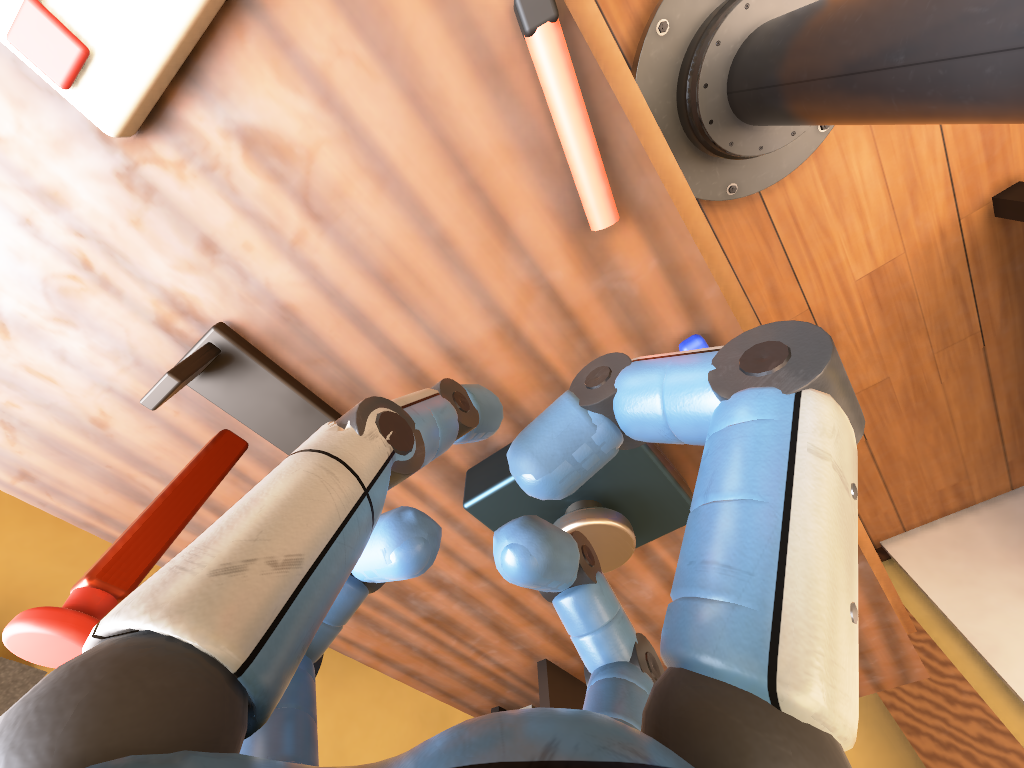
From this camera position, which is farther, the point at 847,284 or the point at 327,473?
the point at 847,284

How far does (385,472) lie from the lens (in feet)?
0.237

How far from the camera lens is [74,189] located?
0.807 feet

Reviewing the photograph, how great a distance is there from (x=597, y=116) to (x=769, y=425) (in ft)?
0.772

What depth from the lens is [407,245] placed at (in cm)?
26.7

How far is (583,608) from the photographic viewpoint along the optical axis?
117 mm

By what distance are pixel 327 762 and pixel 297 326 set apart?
126.0 centimetres

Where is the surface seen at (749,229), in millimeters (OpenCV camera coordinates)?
(625, -407, 1085)

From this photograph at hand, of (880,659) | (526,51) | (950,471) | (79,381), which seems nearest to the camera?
(526,51)

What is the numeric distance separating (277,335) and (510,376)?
172mm

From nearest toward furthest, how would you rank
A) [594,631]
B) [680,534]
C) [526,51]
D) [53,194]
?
[594,631] → [526,51] → [53,194] → [680,534]

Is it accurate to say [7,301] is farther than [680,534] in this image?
No

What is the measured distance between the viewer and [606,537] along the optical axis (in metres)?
0.300

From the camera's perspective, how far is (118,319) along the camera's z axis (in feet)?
0.950

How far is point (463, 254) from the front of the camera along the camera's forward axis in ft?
0.886

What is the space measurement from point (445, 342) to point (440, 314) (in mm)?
22

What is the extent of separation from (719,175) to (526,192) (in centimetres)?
94.7

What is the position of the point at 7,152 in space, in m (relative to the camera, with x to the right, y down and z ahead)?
(-0.288, -0.132, 0.235)

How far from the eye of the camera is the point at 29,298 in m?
0.280

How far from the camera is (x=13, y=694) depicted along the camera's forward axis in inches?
25.56

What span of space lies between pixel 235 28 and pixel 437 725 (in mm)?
1688

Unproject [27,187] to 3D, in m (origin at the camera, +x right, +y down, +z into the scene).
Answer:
(-0.288, -0.117, 0.245)

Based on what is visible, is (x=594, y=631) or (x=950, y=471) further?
(x=950, y=471)
